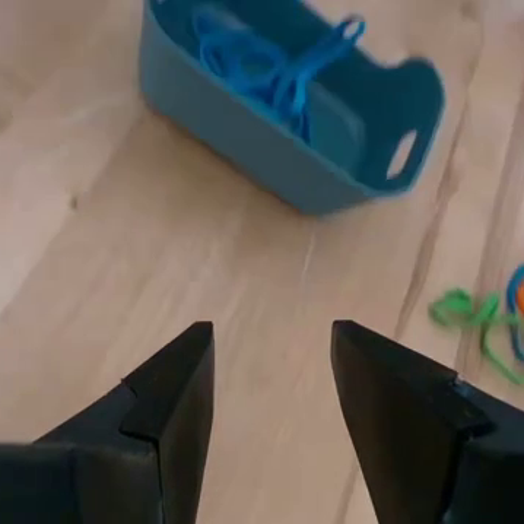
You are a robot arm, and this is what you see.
Along the gripper's pointing direction, the blue basket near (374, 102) lies ahead of the fingertips by 20.5 centimetres.
To aim the arm at the blue basket, jog it 7.8 centimetres right and 5.1 centimetres up.
